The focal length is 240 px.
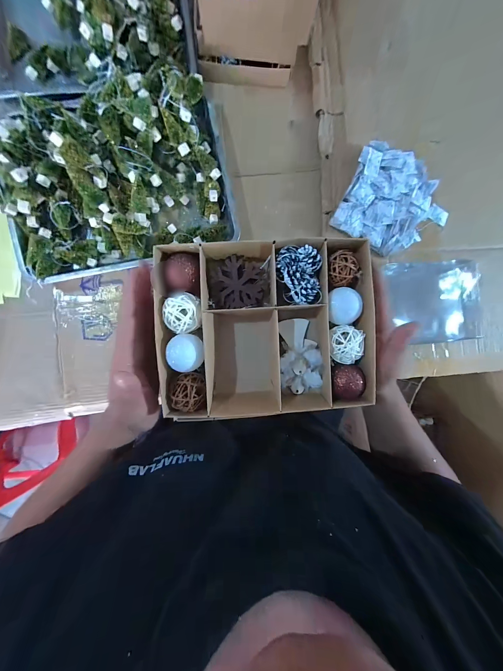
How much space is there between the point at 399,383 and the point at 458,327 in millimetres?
219

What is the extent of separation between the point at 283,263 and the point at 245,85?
569mm

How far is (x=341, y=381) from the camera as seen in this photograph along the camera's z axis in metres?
0.24

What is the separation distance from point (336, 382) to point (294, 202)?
49.7 cm

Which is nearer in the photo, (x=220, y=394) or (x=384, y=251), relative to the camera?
(x=220, y=394)

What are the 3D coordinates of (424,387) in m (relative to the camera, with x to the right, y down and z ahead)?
(0.927, 0.280, 1.283)

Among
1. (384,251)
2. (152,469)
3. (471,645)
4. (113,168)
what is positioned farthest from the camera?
(384,251)

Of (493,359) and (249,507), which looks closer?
(249,507)

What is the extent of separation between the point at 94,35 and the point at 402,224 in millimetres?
691

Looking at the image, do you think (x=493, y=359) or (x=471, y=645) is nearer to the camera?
(x=471, y=645)

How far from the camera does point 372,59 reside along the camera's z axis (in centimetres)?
55.4

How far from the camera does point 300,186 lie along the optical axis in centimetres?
56.4

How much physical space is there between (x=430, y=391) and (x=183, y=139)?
4.845ft

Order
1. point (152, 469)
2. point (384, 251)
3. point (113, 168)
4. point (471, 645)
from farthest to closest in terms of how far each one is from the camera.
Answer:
1. point (384, 251)
2. point (113, 168)
3. point (152, 469)
4. point (471, 645)

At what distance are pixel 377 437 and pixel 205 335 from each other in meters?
0.26

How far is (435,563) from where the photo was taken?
0.580 ft

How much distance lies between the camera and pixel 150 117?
43.4 cm

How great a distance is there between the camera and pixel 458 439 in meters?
1.11

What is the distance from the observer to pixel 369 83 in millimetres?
576

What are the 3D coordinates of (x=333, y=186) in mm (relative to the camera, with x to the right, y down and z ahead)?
(183, -335, 536)

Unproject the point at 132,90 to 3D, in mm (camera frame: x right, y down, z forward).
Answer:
(-211, -434, 423)

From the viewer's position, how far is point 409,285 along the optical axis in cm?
57.8

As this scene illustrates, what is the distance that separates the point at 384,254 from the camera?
530mm
